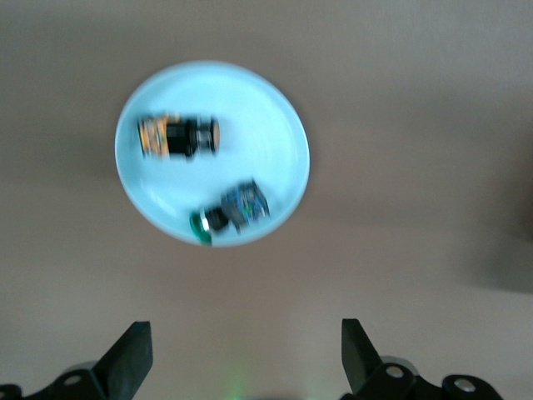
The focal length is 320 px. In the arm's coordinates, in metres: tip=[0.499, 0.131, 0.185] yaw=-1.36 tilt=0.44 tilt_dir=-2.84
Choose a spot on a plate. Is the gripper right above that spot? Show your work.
Plate: pixel (263, 149)
Going straight down, the gripper lands at: (249, 167)
Error right in the image ≈ 0.014 m
Error up in the image ≈ 0.019 m
Image right, in the arm's axes = (cos(yaw), sin(yaw)) = (cos(-1.36), sin(-1.36)) = (0.209, -0.978)
Image up, in the arm's axes = (-sin(yaw), cos(yaw)) = (0.978, 0.209)
Move = error right * image right + error up * image up = 0.014 * (0.209, -0.978) + 0.019 * (0.978, 0.209) = (0.022, -0.010) m
New position = tip + move = (0.499, 0.131) + (0.022, -0.010) = (0.521, 0.121) m
Length of the move = sqrt(0.022^2 + (-0.010)^2) = 0.024 m
Lined up (within 0.02 m)? 0.024 >= 0.02, so no
